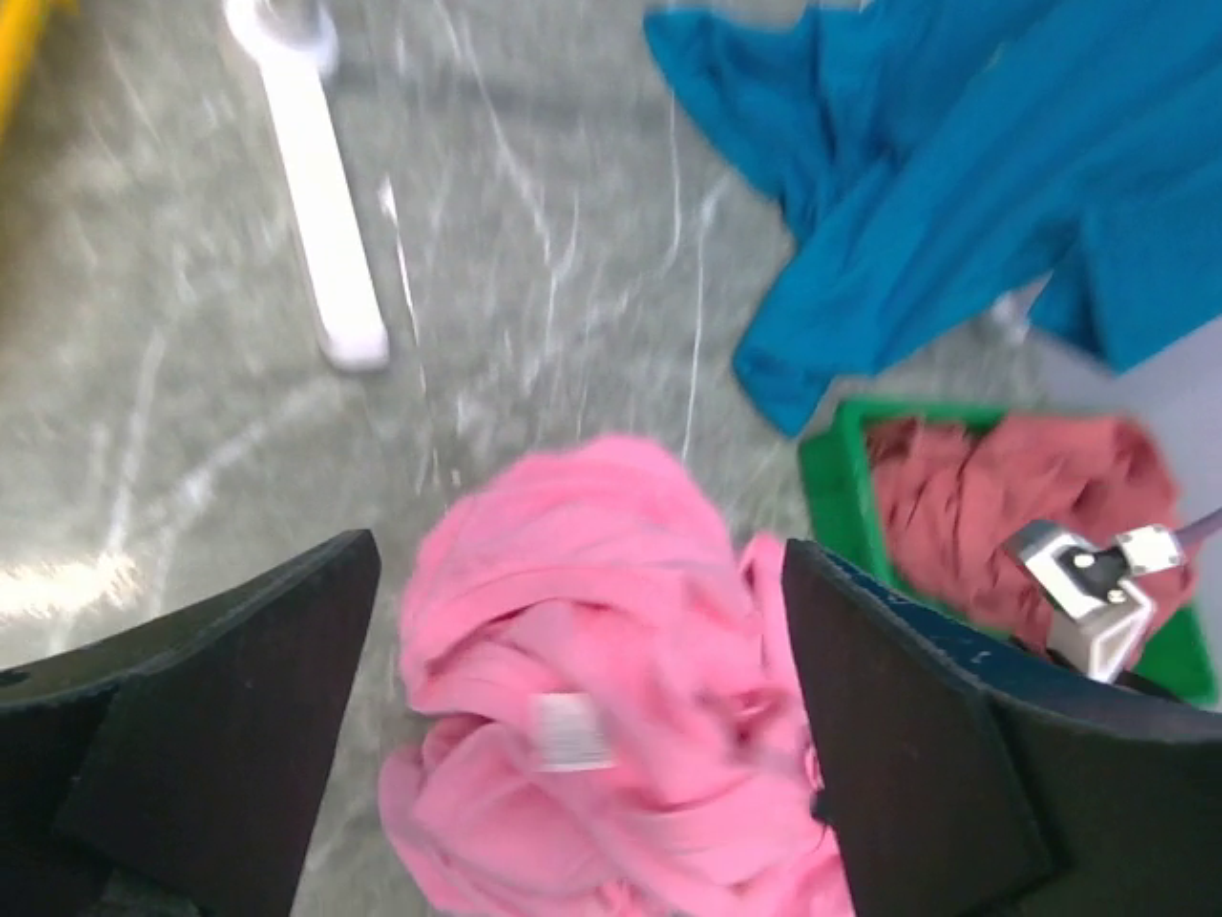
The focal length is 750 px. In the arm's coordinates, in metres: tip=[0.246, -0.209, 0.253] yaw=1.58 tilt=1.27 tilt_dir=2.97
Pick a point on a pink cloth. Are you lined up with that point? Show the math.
Pink cloth: at (587, 574)
Going straight down, the gripper lands at: (334, 646)
Error right in the image: about 0.095 m
Error up in the image: about 0.034 m
Image right, in the arm's axes = (cos(yaw), sin(yaw)) = (cos(1.58), sin(1.58)) = (-0.009, 1.000)
Image up, in the arm's axes = (-sin(yaw), cos(yaw)) = (-1.000, -0.009)
Move = error right * image right + error up * image up = 0.095 * (-0.009, 1.000) + 0.034 * (-1.000, -0.009) = (-0.035, 0.095) m
Goal = tip + move = (0.246, -0.209) + (-0.035, 0.095) = (0.211, -0.114) m
Distance to move = sqrt((-0.035)^2 + 0.095^2) = 0.101 m
Lined up (within 0.02 m)? 0.101 >= 0.02, so no
